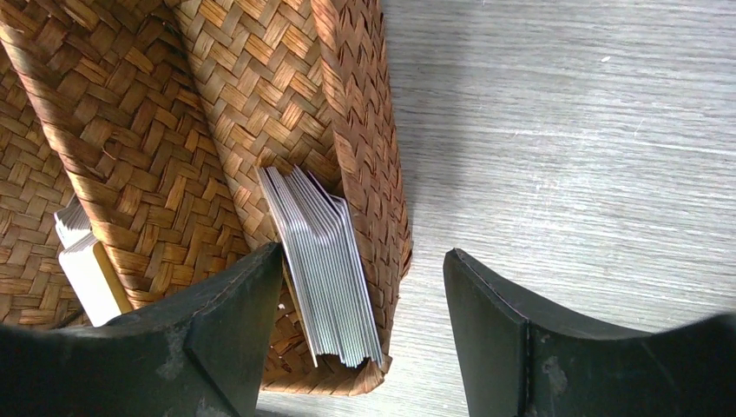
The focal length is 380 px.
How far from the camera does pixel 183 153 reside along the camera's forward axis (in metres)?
0.156

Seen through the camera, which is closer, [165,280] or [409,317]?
[165,280]

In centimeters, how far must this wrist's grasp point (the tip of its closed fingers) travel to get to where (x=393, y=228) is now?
1.6

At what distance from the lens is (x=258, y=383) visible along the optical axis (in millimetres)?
118

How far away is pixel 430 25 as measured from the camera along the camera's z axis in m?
0.151

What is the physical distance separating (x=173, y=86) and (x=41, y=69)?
54 millimetres

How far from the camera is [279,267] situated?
0.476ft

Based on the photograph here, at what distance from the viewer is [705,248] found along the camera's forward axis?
6.54 inches

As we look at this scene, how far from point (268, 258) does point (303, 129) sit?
7.1 cm

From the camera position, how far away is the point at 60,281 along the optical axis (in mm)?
187

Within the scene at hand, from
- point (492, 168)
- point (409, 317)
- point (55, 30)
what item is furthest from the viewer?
point (409, 317)

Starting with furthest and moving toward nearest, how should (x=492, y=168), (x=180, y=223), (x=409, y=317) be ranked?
(x=409, y=317) → (x=492, y=168) → (x=180, y=223)

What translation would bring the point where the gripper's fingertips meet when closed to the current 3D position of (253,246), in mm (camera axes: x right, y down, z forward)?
(-54, 1, 35)

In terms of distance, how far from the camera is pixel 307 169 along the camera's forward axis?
181 millimetres

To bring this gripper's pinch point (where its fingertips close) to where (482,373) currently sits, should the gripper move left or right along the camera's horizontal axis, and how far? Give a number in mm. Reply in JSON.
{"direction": "right", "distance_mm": 33}

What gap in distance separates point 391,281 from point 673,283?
0.139 m

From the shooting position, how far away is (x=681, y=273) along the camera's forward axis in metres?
0.172

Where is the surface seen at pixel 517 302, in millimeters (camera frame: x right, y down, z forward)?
(35, 22, 88)

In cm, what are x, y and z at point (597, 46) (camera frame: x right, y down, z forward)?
(8.8, -6.3, 14.4)

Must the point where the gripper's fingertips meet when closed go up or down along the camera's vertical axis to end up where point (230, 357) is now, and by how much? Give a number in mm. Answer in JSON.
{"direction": "down", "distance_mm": 21}

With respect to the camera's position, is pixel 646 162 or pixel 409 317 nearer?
pixel 646 162

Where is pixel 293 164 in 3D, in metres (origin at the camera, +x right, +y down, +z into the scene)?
(-0.037, -0.022, 0.181)

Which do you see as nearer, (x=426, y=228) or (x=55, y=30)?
(x=55, y=30)

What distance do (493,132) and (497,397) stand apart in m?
0.111

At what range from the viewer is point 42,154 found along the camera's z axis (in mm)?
190

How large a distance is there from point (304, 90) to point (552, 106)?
107mm

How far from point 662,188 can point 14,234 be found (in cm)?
29.3
